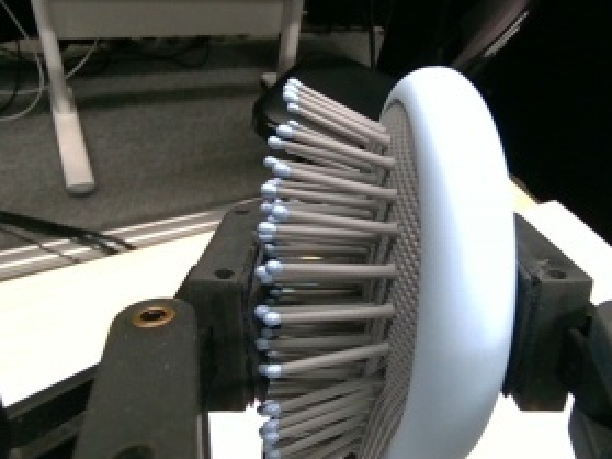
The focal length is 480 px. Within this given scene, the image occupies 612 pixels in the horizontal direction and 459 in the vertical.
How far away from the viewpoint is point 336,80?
3.621 feet

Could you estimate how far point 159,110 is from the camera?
5.428 ft

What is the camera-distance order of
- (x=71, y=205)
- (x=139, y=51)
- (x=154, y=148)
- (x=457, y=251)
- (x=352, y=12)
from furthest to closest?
(x=352, y=12)
(x=139, y=51)
(x=154, y=148)
(x=71, y=205)
(x=457, y=251)

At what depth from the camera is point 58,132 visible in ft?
4.707

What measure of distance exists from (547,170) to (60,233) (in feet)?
3.971

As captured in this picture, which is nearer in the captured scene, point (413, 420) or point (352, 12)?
point (413, 420)

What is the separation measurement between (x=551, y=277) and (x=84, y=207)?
1.374 meters

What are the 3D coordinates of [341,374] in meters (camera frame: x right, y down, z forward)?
(0.007, 0.027, 0.089)

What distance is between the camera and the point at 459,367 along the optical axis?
0.072 m

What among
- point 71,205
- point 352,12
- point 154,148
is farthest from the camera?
point 352,12

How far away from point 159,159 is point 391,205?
1.479m

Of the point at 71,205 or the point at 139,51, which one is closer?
the point at 71,205

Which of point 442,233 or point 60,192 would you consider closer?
point 442,233

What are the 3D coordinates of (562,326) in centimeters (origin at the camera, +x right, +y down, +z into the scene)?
(4.5, 1.7, 8.0)

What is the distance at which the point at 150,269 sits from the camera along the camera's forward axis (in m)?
0.420

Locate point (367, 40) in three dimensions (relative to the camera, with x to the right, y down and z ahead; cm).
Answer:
(28.6, -86.7, 218.9)

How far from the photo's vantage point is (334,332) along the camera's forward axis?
91 millimetres

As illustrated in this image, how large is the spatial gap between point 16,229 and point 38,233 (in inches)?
2.13

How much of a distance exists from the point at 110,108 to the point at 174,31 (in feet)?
1.099

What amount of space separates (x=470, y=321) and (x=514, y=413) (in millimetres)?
331

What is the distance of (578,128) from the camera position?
1.019 metres

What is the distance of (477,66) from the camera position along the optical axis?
72.1 cm

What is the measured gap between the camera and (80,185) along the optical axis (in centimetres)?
130.3
